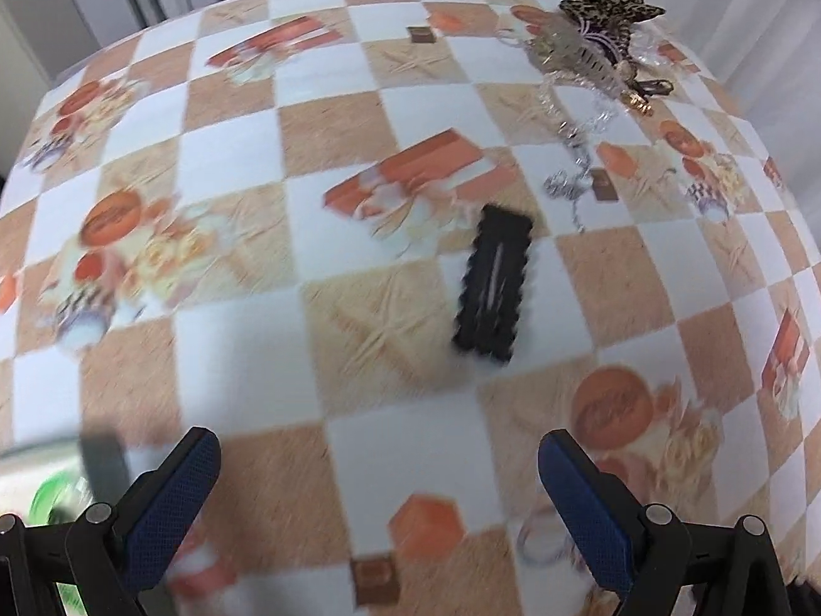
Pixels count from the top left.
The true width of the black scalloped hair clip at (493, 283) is 2.9 cm.
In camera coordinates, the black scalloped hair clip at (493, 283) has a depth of 17.2 cm.
